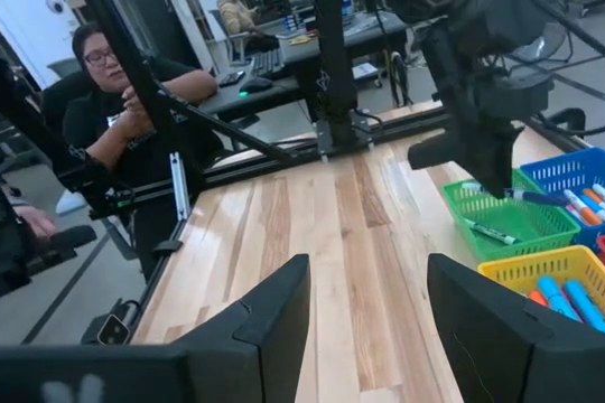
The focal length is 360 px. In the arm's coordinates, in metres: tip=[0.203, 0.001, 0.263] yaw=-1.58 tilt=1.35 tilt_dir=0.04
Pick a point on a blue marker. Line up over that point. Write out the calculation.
Blue marker: at (583, 303)
Where the gripper would land: below the image
Offset right in the image ≈ 0.186 m
Offset up in the image ≈ 0.159 m
Image right, in the arm's axes = (cos(yaw), sin(yaw)) = (cos(-1.58), sin(-1.58)) = (-0.009, -1.000)
Image up, in the arm's axes = (-sin(yaw), cos(yaw)) = (1.000, -0.009)
Move = offset right * image right + offset up * image up = 0.186 * (-0.009, -1.000) + 0.159 * (1.000, -0.009) = (0.157, -0.187) m
New position = tip + move = (0.203, 0.001) + (0.157, -0.187) = (0.360, -0.186) m
Length of the move = sqrt(0.157^2 + (-0.187)^2) = 0.244 m
Lined up before moving (within 0.02 m)? 0.244 >= 0.02, so no
